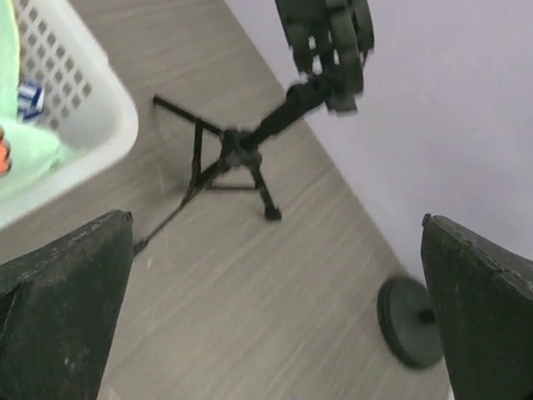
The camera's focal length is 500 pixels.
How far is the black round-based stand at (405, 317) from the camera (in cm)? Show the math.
Actual size ≈ 10.3 cm
Edges: (395, 276), (419, 369)
Size in pixels = √((419 - 395)² + (369 - 276)²) = 96 px
Depth = focal length · actual size / size in pixels = 500 · 10.3 / 96 = 53.6 cm
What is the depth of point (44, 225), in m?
0.371
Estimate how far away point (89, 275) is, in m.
0.118
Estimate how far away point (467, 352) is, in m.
0.113
